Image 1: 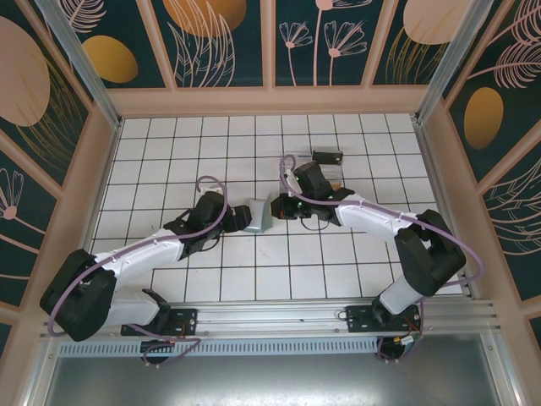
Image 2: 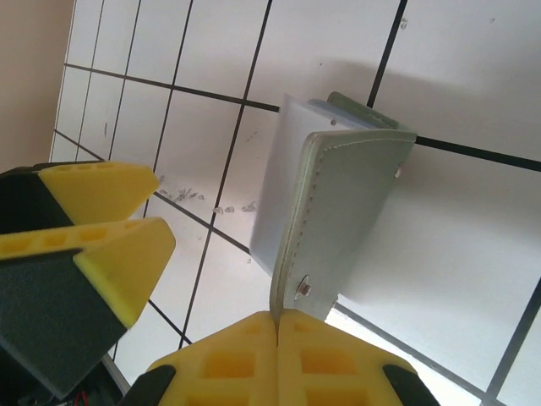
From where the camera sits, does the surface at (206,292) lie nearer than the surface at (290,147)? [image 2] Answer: No.
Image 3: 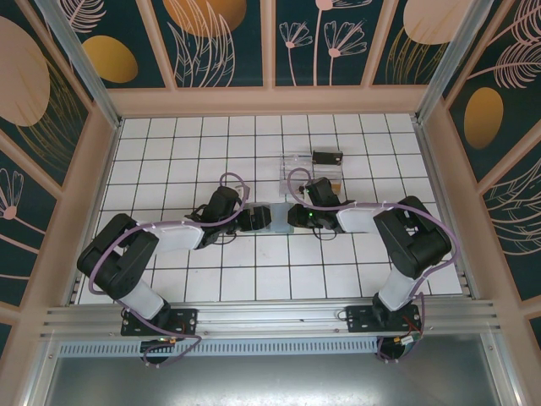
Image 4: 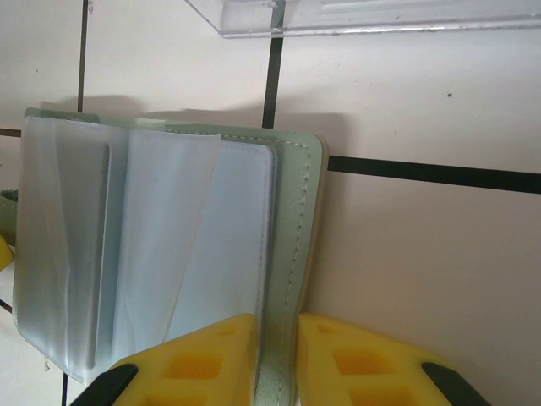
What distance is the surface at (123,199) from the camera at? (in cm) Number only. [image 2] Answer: 20.7
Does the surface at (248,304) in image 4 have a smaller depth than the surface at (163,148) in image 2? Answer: Yes.
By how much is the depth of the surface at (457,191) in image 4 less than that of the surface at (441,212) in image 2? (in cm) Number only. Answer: 8.7
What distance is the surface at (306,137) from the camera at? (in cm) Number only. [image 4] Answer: 8.7
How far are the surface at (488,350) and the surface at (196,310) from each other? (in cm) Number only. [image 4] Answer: 8.1
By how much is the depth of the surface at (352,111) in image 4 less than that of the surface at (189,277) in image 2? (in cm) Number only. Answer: 19.9
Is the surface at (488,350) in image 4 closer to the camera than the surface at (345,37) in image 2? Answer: Yes.
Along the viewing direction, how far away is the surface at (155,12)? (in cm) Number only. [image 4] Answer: 11.9
